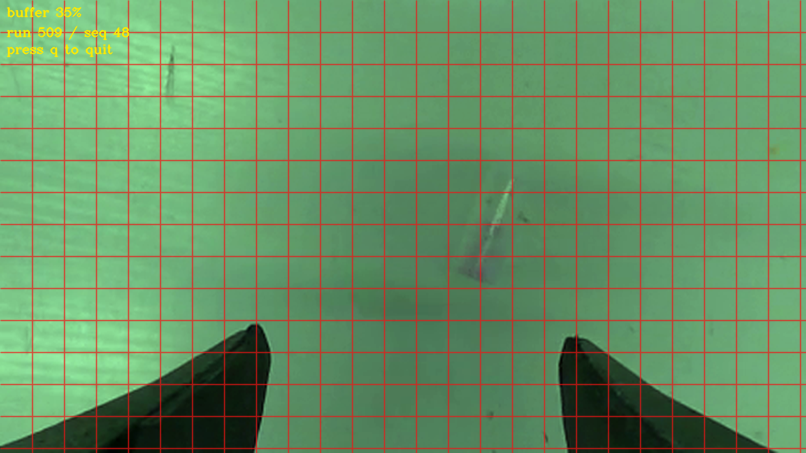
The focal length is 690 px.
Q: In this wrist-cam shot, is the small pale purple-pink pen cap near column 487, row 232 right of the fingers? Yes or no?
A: Yes
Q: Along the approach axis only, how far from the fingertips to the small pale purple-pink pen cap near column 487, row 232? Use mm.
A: 86 mm
